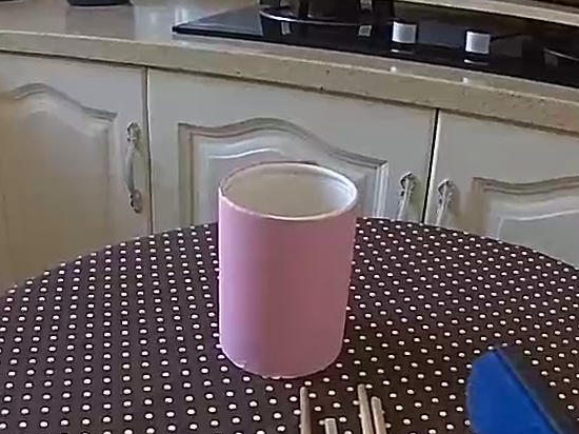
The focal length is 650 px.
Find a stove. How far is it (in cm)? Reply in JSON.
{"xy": [447, 38], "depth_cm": 84.8}
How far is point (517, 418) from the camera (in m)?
0.093
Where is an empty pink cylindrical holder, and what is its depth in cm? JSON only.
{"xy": [285, 269], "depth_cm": 35.9}
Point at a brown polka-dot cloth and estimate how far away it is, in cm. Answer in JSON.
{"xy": [88, 417], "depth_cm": 35.1}
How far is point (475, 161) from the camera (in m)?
0.722
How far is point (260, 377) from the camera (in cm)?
38.6
